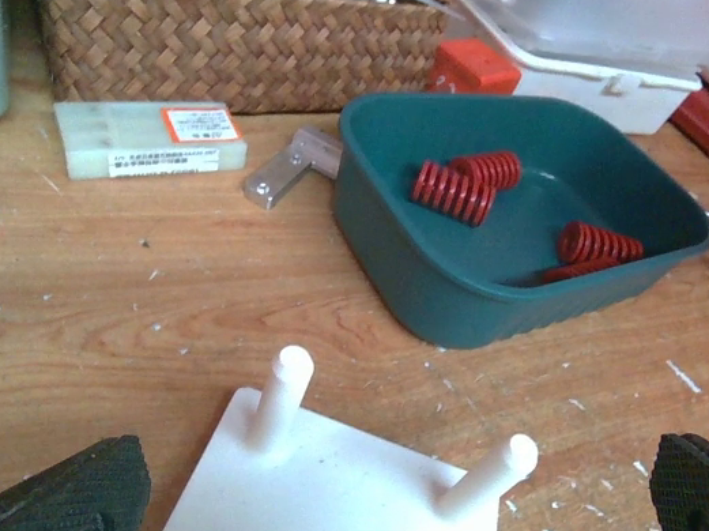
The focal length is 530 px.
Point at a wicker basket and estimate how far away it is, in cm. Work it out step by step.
Position in the image: (252, 49)
Edge pixels: (41, 19), (424, 82)
Span in pixels = √((424 − 41)² + (82 − 19)²) = 388 px
Physical span ≈ 25.0 cm
Distance from the camera = focal length × physical span / span in pixels = 530 × 25.0 / 388 = 34.1 cm
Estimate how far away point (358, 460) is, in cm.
21.5
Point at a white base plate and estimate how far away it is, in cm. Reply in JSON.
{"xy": [324, 516], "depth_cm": 19.6}
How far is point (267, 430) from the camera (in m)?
0.191
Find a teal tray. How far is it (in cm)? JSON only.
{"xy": [457, 282], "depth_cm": 24.0}
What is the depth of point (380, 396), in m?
0.257
